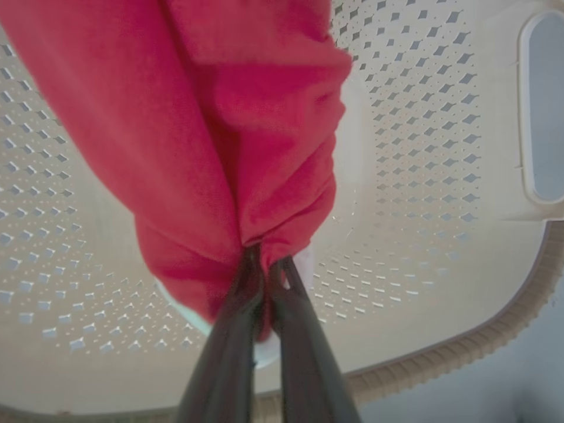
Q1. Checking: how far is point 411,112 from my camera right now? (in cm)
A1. around 18.5 cm

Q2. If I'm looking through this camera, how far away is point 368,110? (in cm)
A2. around 20.8 cm

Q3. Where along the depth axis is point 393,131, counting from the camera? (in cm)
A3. around 19.6 cm

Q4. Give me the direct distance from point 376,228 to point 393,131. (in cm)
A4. around 6.6 cm

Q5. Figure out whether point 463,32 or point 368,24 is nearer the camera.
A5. point 463,32

